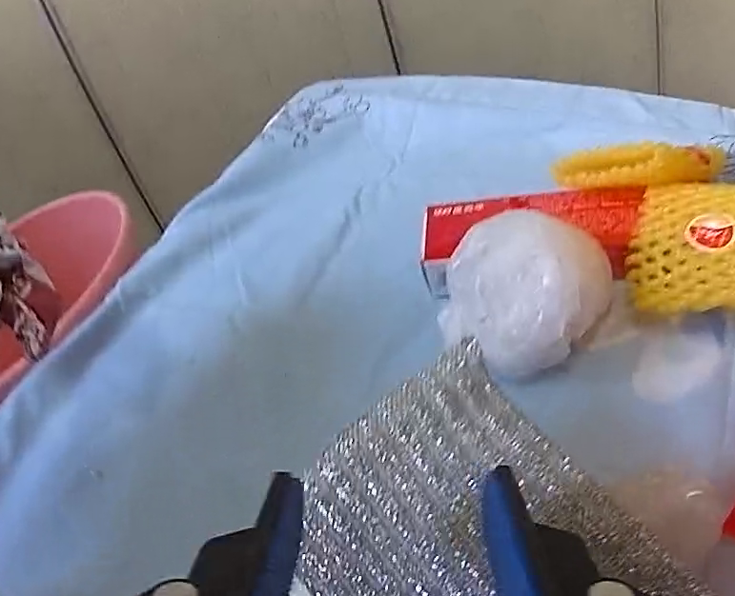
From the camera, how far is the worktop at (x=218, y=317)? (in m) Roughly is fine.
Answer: Approx. 0.29 meters
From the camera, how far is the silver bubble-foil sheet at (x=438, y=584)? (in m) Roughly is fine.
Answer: Approx. 0.13 meters
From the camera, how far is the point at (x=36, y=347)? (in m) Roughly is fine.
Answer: Approx. 0.19 meters
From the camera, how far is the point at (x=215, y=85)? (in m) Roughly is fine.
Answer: Approx. 0.71 meters
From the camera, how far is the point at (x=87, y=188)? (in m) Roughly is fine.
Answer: Approx. 0.76 meters
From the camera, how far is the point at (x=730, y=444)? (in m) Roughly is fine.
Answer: Approx. 0.17 meters
